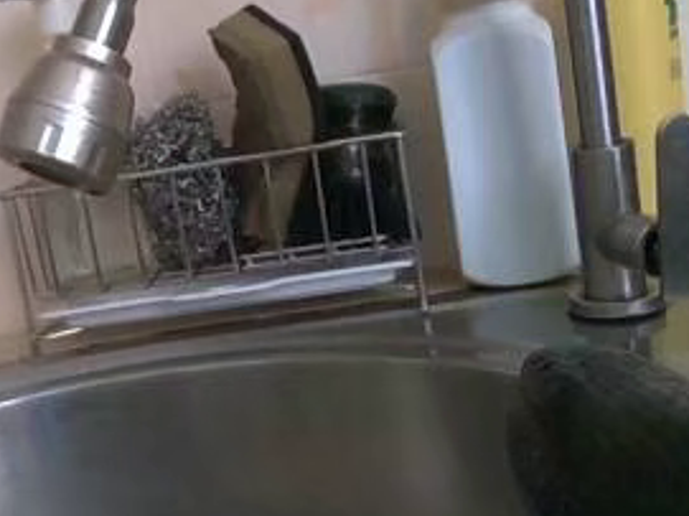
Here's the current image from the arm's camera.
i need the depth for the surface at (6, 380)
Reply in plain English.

The surface at (6, 380) sits about 47.7cm away.

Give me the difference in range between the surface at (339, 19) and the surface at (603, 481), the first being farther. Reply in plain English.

The surface at (339, 19) is 45.1cm farther back.

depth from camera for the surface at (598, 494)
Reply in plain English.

Close to 9.0cm.

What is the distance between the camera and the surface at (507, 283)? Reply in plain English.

50.4cm from the camera.

